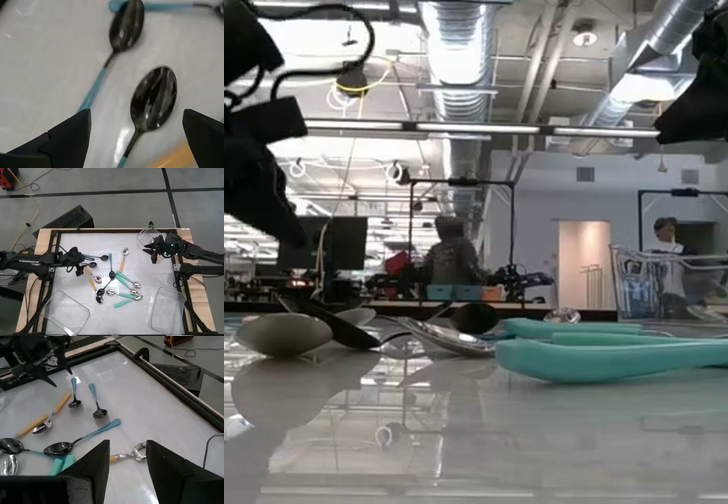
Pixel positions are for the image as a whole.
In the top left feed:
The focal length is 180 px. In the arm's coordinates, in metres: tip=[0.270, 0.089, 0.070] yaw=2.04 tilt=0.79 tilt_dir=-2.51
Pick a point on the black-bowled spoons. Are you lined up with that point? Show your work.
Black-bowled spoons: pixel (152, 97)
Spot straight below the gripper: (144, 136)
Error right in the picture ≈ 0.011 m
Error up in the picture ≈ 0.033 m
Picture right, in the arm's axes = (cos(yaw), sin(yaw)) = (cos(2.04), sin(2.04)) = (-0.452, 0.892)
Picture up, in the arm's axes = (-sin(yaw), cos(yaw)) = (-0.892, -0.452)
Move = error right × picture right + error up × picture up = 0.011 × (-0.452, 0.892) + 0.033 × (-0.892, -0.452) = (-0.034, -0.005) m
New position = tip + move = (0.270, 0.089) + (-0.034, -0.005) = (0.236, 0.084) m
Length of the move = √((-0.034)² + (-0.005)²) = 0.034 m
Lined up (within 0.02 m)? 0.034 ≥ 0.02, so no
